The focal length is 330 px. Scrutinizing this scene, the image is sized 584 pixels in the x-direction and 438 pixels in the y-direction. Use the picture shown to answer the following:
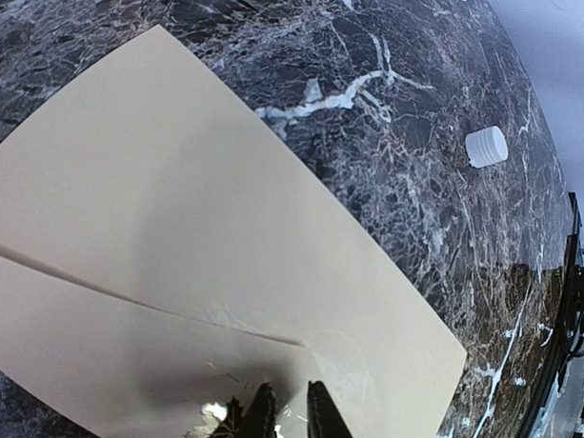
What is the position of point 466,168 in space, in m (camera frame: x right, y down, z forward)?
(0.111, -0.032, 0.187)

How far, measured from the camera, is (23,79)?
2.66 inches

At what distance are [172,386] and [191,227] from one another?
0.153 feet

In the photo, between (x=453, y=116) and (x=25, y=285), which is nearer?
(x=25, y=285)

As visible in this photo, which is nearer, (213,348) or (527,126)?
(213,348)

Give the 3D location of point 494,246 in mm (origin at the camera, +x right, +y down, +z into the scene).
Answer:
(141, 18, 198)

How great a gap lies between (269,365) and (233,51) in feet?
0.357

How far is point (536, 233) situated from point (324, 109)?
275 millimetres

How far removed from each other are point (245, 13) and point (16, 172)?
0.331 feet

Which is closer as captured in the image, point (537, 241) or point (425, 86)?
point (425, 86)

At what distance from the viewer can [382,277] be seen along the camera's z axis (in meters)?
0.130

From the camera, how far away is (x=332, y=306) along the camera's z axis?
0.114 m

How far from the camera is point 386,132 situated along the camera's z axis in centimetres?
14.6

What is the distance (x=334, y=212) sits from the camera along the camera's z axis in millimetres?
120

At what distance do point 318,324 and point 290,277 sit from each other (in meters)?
0.020

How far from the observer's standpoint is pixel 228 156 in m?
0.101

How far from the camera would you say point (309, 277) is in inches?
4.32

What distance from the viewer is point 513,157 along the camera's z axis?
9.81 inches

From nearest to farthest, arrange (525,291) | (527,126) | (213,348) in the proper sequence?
(213,348) → (525,291) → (527,126)

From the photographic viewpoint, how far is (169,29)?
3.74 inches

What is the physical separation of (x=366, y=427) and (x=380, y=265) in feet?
0.229

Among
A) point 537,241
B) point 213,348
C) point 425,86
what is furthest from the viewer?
point 537,241

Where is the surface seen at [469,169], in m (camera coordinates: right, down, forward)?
(0.115, -0.032, 0.189)
